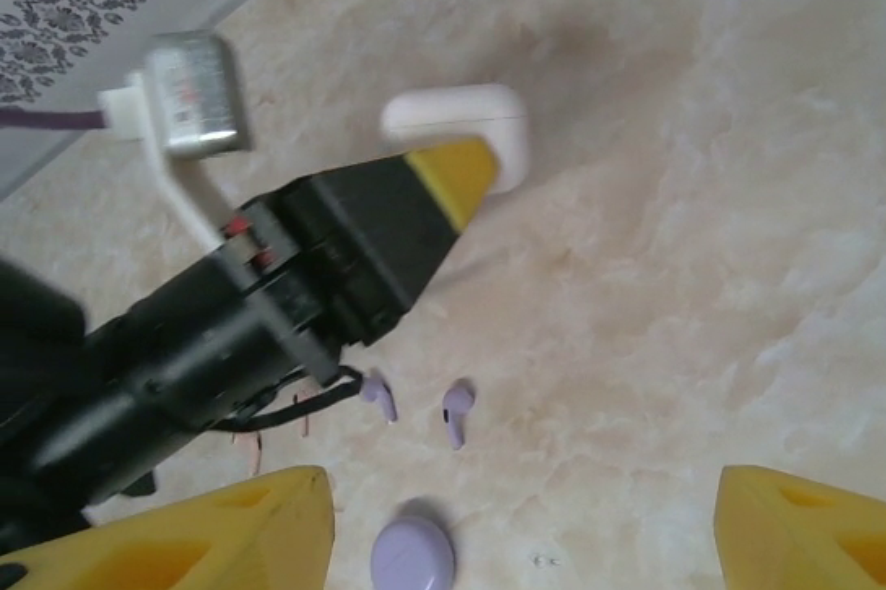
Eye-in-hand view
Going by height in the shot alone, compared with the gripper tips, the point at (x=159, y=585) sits lower.
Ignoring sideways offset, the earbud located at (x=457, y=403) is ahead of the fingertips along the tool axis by 8 inches.
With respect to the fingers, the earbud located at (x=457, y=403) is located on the left.
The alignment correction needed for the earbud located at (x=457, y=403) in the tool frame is 1 inch left and 6 inches down.
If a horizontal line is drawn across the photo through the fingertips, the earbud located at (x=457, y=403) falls above it.
